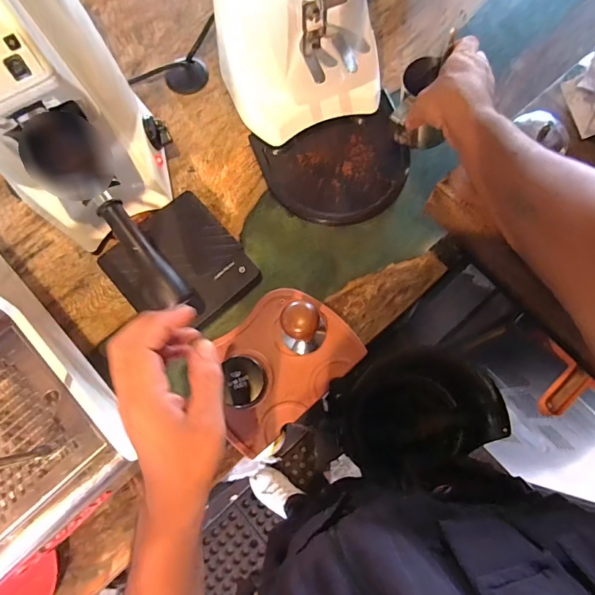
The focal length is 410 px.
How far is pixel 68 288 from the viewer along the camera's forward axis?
1.872 feet

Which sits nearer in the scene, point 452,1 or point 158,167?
point 158,167

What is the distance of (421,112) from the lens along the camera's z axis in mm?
477

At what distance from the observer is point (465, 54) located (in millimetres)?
461

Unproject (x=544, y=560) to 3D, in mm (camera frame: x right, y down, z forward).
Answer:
(148, 158, 234)

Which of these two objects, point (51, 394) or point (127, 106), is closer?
point (51, 394)

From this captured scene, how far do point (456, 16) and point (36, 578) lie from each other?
0.99m

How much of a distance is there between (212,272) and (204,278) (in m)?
0.01

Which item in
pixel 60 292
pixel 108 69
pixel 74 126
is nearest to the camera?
pixel 74 126

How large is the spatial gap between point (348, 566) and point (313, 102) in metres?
0.56

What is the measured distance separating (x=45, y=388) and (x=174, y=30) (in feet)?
1.94

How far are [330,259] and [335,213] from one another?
0.229 ft

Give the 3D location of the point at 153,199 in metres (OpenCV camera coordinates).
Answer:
(-0.193, -0.129, 0.569)

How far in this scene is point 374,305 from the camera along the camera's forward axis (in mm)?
558

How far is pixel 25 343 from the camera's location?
412 mm

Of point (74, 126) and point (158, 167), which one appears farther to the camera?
point (158, 167)

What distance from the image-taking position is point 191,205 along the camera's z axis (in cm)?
57.2

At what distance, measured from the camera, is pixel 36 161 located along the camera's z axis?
1.465 feet

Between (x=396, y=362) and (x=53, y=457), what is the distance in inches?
18.61

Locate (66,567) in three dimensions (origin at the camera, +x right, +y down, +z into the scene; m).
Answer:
(-0.273, 0.319, 0.467)

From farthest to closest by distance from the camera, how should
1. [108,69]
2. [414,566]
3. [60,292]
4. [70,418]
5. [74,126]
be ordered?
[60,292], [108,69], [74,126], [70,418], [414,566]

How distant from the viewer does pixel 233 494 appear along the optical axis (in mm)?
1256

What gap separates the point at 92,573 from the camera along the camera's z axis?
479 mm
